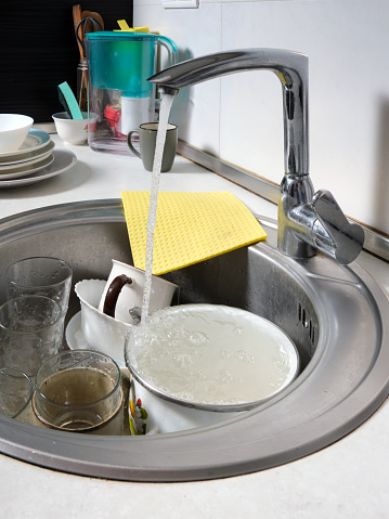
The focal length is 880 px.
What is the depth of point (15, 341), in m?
1.02
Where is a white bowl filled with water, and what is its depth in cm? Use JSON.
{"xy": [207, 363], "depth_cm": 98.1}
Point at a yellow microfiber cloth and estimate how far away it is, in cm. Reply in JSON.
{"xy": [187, 228], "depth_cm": 119.2}
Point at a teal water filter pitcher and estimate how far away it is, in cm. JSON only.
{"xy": [121, 83], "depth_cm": 154.4}
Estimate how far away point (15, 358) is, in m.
1.04
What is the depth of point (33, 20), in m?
1.72
